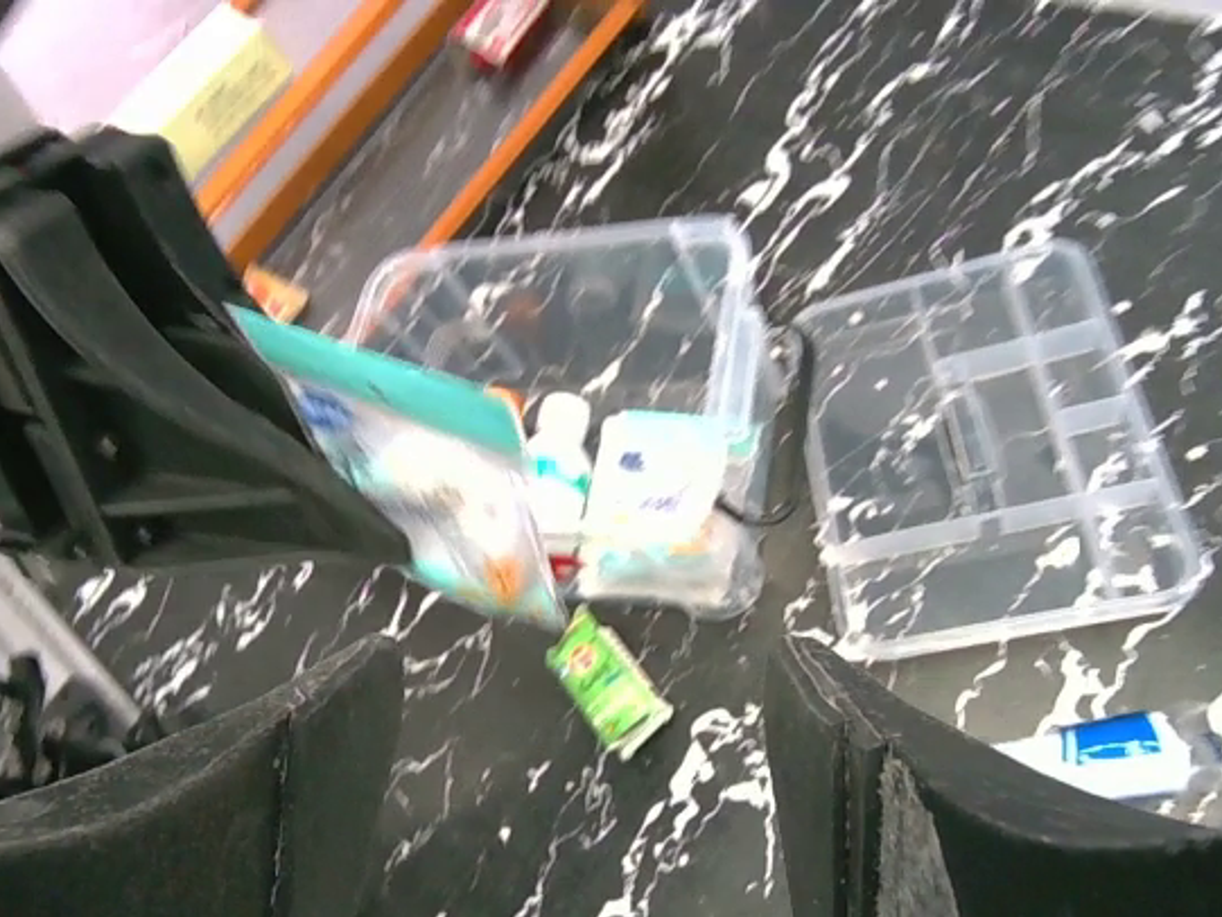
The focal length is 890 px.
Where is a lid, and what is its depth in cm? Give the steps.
Location: (997, 495)
Edges: (814, 493), (1149, 416)
Apparent size = sqrt((1149 - 814)^2 + (493 - 416)^2) = 344 px
Physical size ≈ 16.3 cm
Distance = focal length * physical size / apparent size = 890 * 16.3 / 344 = 42.2 cm
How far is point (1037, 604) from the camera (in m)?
0.417
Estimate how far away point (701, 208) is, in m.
0.582
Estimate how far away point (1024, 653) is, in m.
0.411
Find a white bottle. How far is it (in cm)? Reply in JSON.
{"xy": [554, 450], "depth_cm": 49.6}
